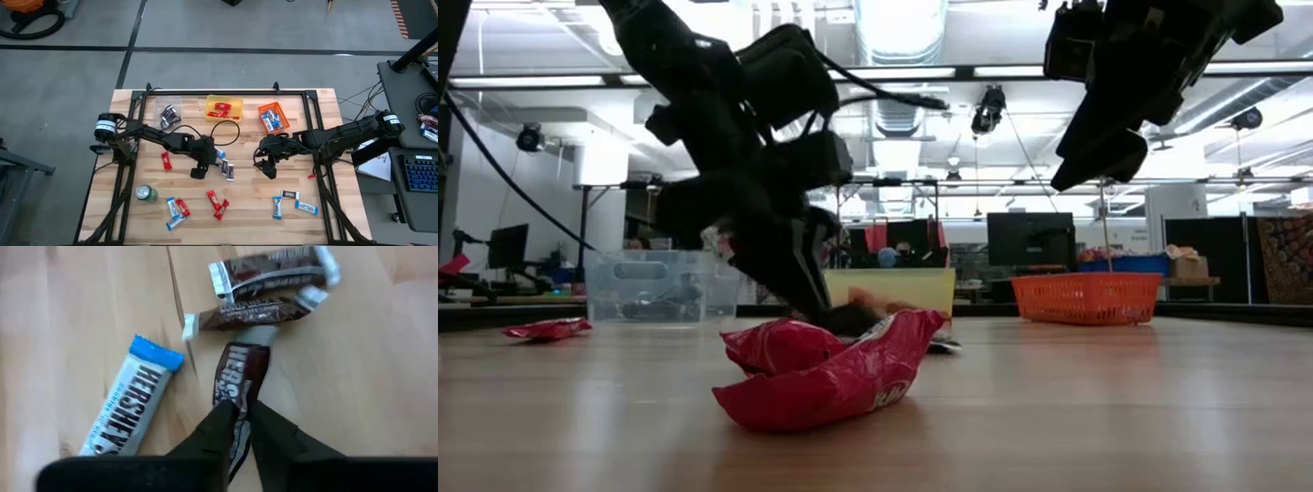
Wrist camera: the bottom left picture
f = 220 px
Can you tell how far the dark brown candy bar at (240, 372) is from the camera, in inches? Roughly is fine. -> around 4 in
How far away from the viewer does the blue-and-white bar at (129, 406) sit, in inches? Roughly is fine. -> around 5 in
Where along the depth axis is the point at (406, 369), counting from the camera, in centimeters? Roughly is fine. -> around 12 cm
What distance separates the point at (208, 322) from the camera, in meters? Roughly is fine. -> around 0.13 m
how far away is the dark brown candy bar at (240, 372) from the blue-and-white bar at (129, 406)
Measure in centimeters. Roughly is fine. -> around 6 cm
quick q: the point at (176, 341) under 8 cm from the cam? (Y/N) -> N
